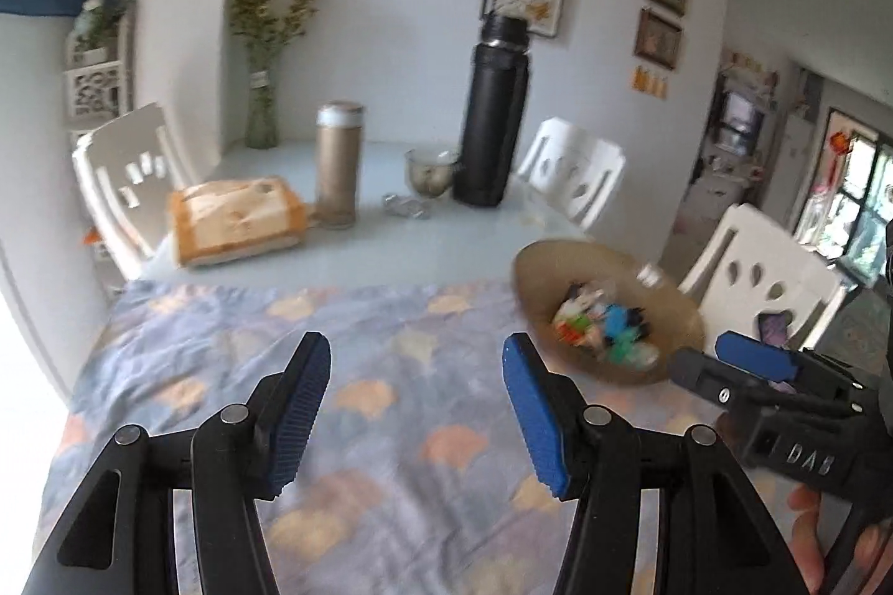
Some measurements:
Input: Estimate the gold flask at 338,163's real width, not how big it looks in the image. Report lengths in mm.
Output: 67 mm
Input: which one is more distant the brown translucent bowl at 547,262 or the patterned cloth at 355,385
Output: The brown translucent bowl
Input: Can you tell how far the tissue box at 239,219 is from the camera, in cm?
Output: 48 cm
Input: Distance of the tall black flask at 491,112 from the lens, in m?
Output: 0.67 m
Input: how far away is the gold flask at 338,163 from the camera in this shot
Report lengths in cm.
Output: 57 cm
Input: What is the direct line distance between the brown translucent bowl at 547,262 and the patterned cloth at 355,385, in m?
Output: 0.31 m
